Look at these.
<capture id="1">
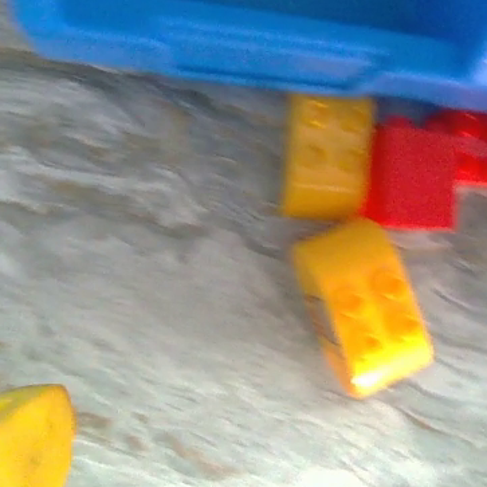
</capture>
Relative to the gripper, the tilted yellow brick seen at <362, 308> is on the right.
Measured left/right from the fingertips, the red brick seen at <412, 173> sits 35 mm to the right.
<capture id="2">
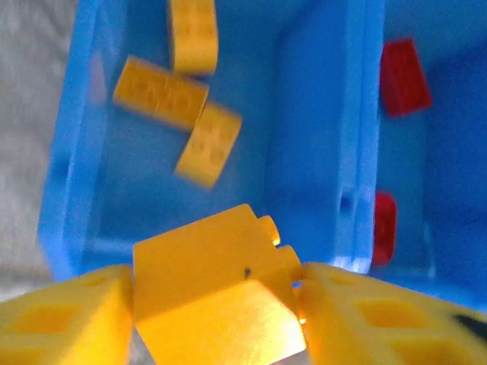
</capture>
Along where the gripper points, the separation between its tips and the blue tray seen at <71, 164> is 69 mm.
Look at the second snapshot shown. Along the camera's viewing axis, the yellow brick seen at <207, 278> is 83 mm out.
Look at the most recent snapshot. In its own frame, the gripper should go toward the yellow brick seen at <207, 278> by 2 mm to the left and 9 mm up.
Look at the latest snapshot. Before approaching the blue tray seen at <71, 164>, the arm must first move 65 mm to the left and 1 mm up.
